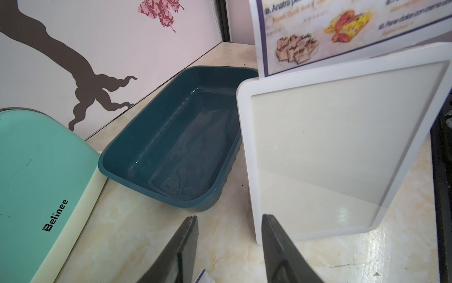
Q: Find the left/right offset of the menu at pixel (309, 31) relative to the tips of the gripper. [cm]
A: Taken left-right from the claw, the menu at pixel (309, 31) is located 5.5 centimetres right.
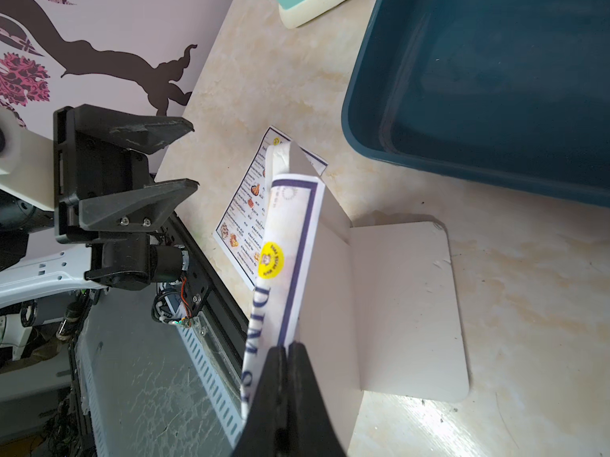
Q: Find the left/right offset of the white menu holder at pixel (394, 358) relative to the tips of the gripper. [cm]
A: Taken left-right from the claw, the white menu holder at pixel (394, 358) is located 10.6 centimetres right.
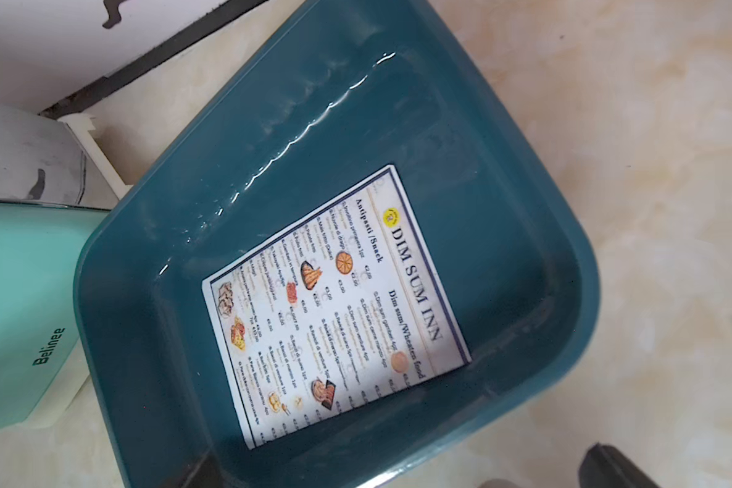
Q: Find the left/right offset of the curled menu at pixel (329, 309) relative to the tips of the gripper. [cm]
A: Taken left-right from the claw, the curled menu at pixel (329, 309) is located 5.9 centimetres left.
